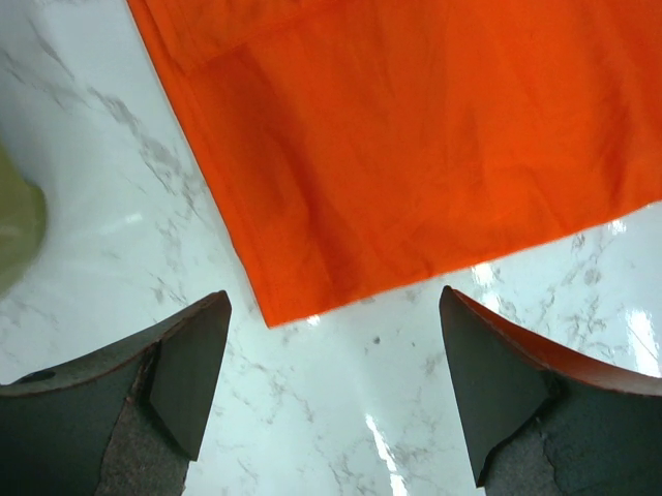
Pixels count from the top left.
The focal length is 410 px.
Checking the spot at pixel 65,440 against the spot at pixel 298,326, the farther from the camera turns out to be the spot at pixel 298,326.
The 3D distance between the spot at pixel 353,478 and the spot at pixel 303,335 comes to 5 inches.
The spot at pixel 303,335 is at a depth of 12 inches.
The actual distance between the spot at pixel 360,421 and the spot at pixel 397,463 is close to 2 inches.
